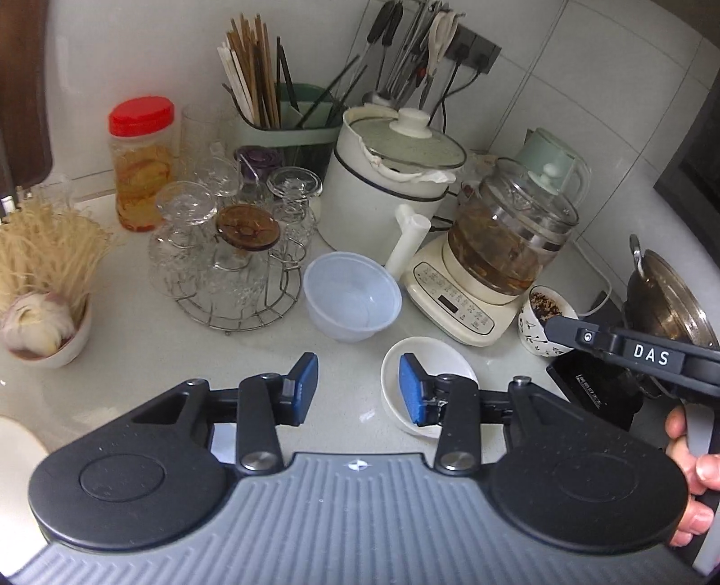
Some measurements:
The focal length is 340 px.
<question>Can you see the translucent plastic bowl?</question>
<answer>yes</answer>
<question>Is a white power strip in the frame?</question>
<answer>no</answer>
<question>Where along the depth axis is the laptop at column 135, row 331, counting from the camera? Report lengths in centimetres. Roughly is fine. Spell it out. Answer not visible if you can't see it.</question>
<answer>not visible</answer>
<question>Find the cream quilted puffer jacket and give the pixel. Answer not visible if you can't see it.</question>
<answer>not visible</answer>
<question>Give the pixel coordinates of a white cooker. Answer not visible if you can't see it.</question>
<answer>column 387, row 180</answer>
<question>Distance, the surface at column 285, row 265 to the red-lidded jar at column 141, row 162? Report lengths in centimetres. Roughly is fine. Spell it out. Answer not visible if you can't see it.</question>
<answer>twenty-four centimetres</answer>
